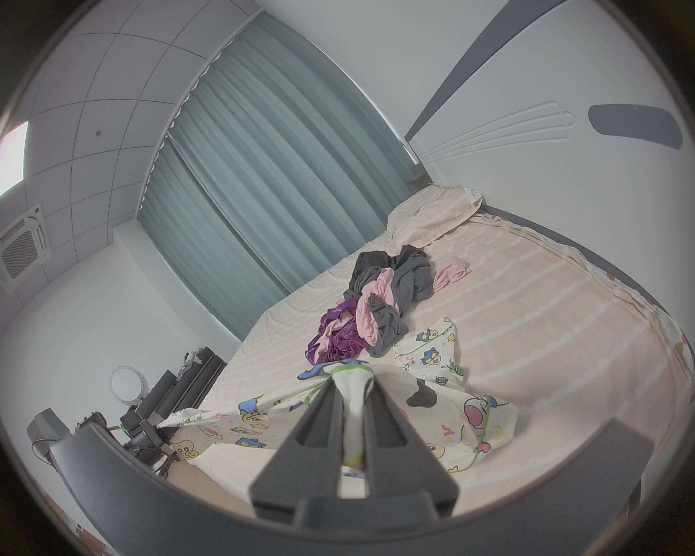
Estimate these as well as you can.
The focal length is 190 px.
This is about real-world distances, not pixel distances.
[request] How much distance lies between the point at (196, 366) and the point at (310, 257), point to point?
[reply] Approx. 2.23 m.
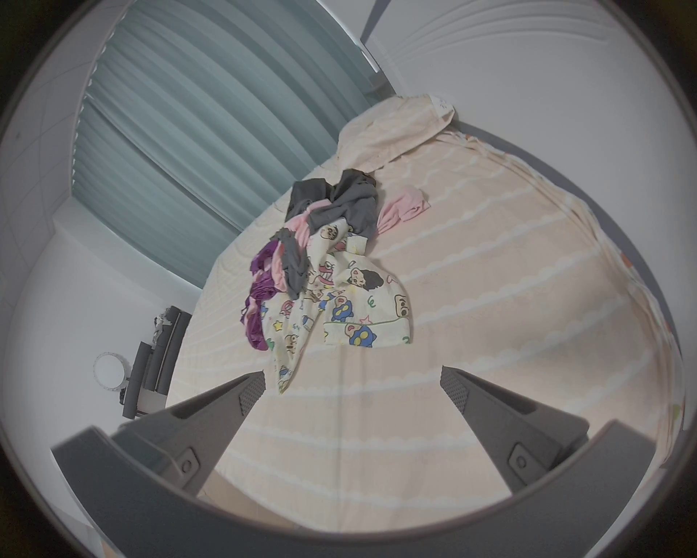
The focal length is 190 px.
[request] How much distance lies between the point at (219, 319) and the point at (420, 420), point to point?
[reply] Approx. 0.86 m.
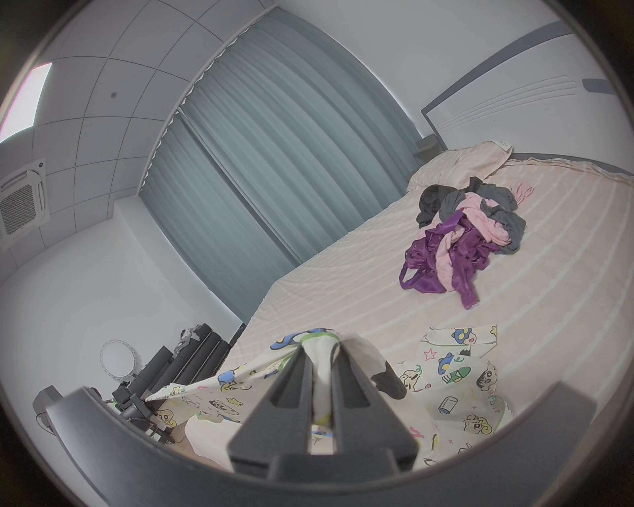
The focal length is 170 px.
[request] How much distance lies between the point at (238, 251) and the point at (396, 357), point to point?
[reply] Approx. 2.01 m.
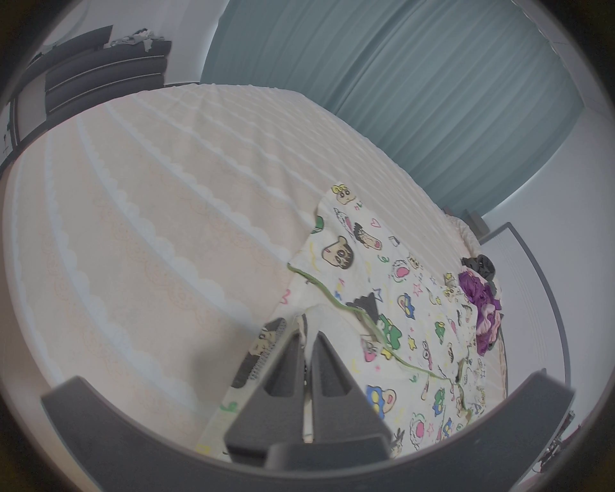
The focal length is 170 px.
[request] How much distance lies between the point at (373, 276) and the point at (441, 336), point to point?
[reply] Approx. 0.21 m.
